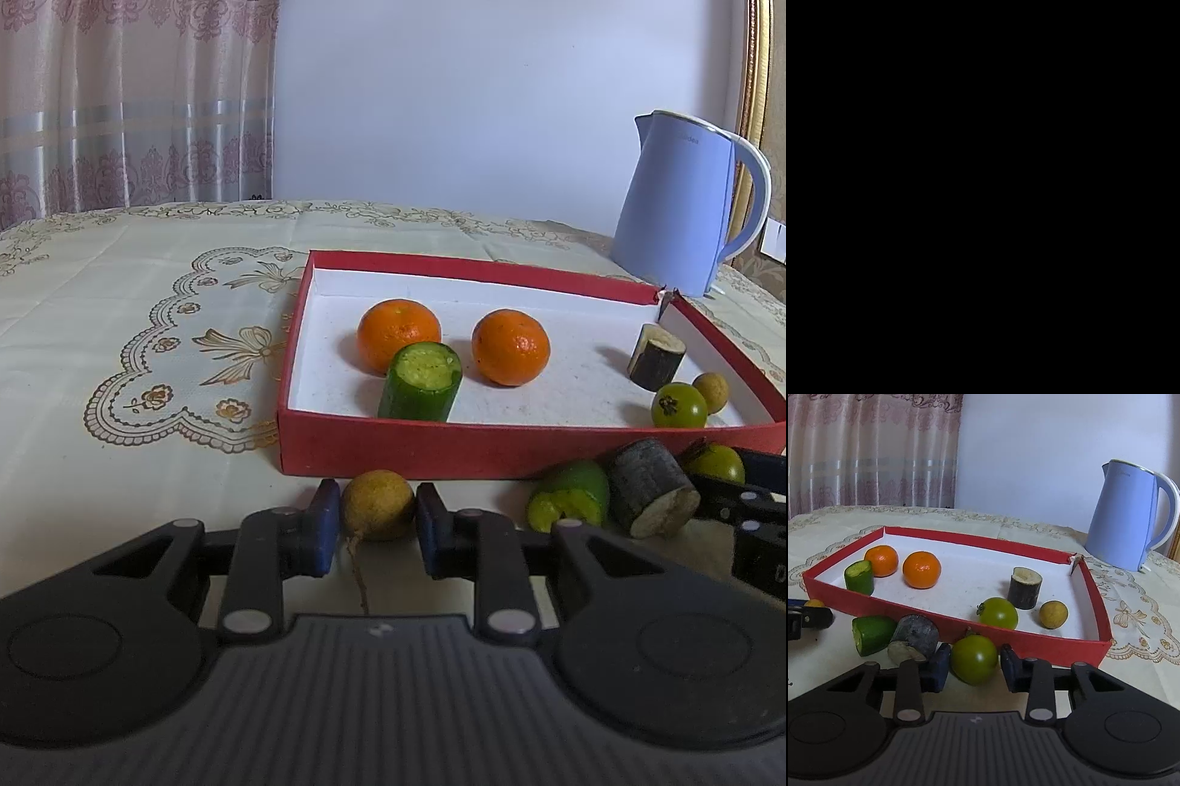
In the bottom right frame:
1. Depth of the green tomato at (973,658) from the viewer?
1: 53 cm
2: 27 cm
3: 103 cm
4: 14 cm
4
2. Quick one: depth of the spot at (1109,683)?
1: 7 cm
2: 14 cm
1
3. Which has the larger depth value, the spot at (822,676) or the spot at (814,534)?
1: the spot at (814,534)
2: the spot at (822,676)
1
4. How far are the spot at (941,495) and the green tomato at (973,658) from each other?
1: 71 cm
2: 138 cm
2
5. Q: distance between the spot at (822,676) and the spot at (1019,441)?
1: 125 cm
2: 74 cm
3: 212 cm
1
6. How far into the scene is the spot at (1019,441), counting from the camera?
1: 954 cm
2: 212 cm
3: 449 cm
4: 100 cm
4
